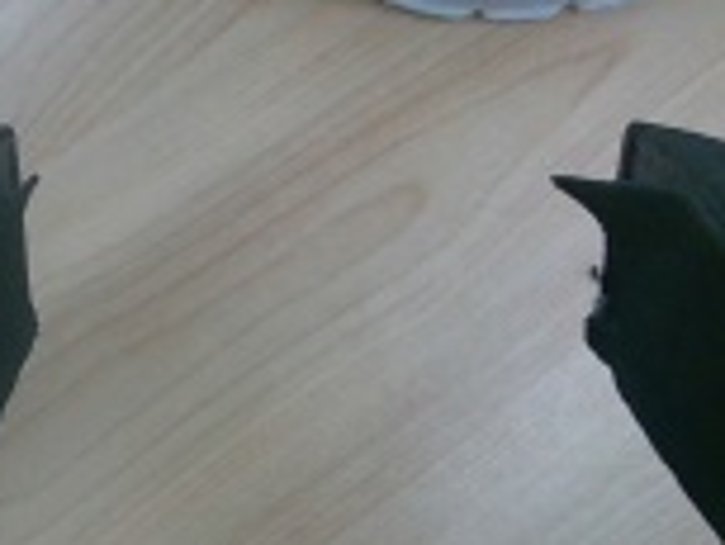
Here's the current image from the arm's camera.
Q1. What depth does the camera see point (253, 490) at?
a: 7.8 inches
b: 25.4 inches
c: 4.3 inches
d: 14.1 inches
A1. a

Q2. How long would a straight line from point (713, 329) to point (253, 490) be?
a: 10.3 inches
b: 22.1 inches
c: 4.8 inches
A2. c

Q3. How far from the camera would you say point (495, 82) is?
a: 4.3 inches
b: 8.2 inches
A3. b

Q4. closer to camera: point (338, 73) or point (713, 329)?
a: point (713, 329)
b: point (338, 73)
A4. a

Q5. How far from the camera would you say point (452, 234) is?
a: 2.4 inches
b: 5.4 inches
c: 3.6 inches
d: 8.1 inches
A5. d

